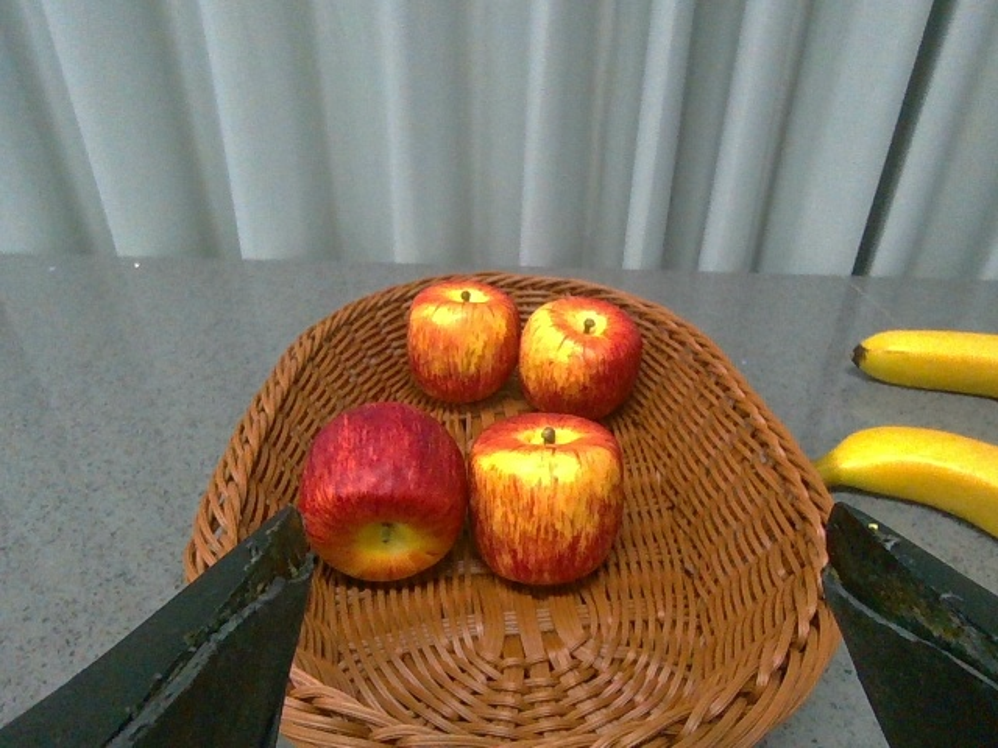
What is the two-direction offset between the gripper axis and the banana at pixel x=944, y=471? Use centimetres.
Right by 22.4 cm and down by 13.1 cm.
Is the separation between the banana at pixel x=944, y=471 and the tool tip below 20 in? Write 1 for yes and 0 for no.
1
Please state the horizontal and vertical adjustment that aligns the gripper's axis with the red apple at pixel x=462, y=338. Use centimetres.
Left by 2.9 cm and down by 8.7 cm.
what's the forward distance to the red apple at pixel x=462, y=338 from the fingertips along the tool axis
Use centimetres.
24.4 cm.
